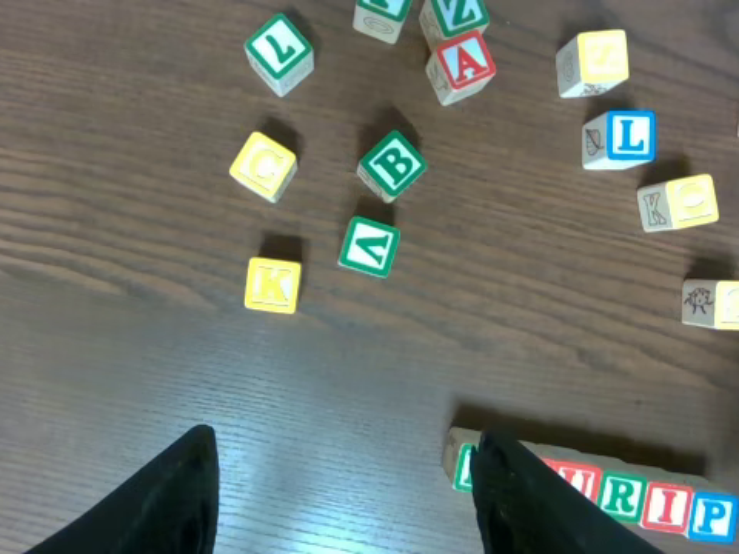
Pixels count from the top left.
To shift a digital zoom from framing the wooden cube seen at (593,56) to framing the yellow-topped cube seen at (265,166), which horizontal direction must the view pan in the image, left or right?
Left.

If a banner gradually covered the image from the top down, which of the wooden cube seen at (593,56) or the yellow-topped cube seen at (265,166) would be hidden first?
The wooden cube.

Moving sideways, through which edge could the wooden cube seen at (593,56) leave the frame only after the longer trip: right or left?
Left.

